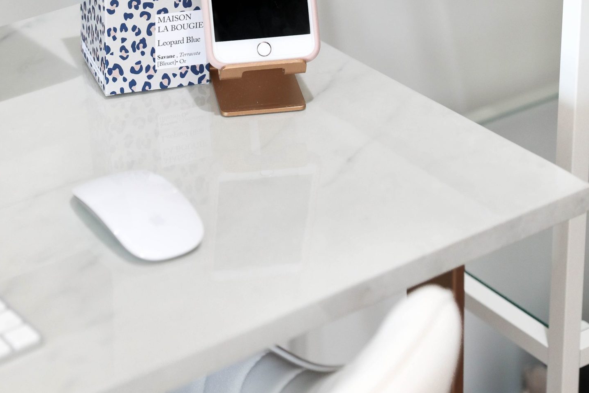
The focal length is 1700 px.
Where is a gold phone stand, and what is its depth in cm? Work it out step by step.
Location: (259, 87)
Endpoints: (213, 89), (299, 85)
Apparent size = √((299 − 213)² + (89 − 85)²) = 86 px
Real size ≈ 6.2 cm
Depth = focal length × real size / apparent size = 1700 × 6.2 / 86 = 122.6 cm
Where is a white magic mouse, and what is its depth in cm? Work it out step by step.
Location: (143, 213)
Endpoints: (84, 183), (200, 242)
Apparent size = √((200 − 84)² + (242 − 183)²) = 130 px
Real size ≈ 8.4 cm
Depth = focal length × real size / apparent size = 1700 × 8.4 / 130 = 109.8 cm
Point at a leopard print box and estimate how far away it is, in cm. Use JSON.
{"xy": [138, 4], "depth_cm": 123.9}
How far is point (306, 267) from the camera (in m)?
1.067
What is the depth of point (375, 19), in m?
1.620
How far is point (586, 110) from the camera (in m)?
1.275
